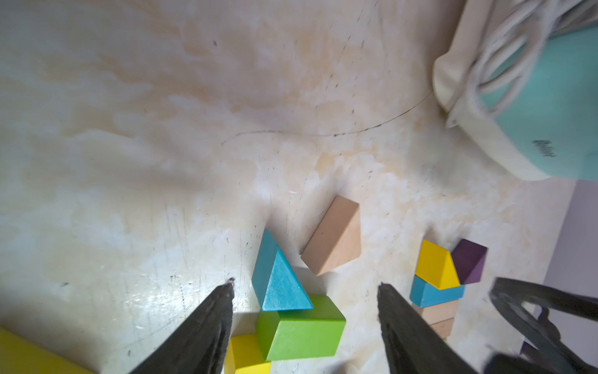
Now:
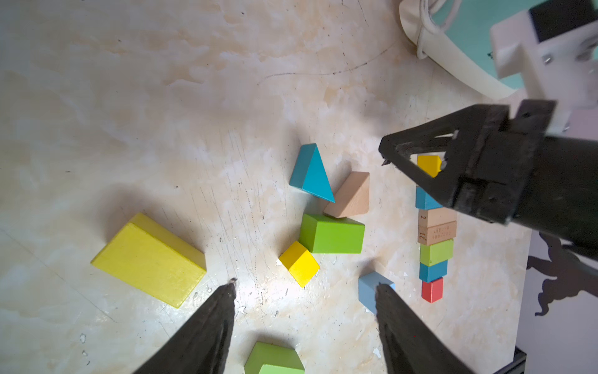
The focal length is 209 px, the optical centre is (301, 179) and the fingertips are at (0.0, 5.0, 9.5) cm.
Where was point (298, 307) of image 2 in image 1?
out of view
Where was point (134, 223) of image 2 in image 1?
out of view
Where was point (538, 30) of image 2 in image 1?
out of view
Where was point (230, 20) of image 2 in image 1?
[193, 51]
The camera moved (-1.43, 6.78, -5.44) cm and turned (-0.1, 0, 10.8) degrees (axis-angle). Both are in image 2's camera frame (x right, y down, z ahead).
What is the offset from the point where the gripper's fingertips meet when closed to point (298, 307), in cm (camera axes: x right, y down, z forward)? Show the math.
Match in image 1: out of view, so can't triangulate
Depth by eye ≈ 22.3 cm
Right of the camera ≈ -0.3 cm
Down from the camera ≈ 12.9 cm
From the fingertips = (right, down, depth) - fingertips = (-0.3, 12.9, 22.3) - (0.0, 5.0, 9.5) = (-0.3, 7.9, 12.8) cm
Between the fingers? no
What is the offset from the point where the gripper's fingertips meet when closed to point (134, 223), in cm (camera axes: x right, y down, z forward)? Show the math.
Match in image 1: out of view, so can't triangulate
Depth by eye ≈ 13.1 cm
Right of the camera ≈ -10.5 cm
Down from the camera ≈ 2.6 cm
From the fingertips = (right, down, depth) - fingertips = (-10.5, 2.6, 13.1) - (0.0, 5.0, 9.5) = (-10.5, -2.4, 3.6) cm
Between the fingers? no
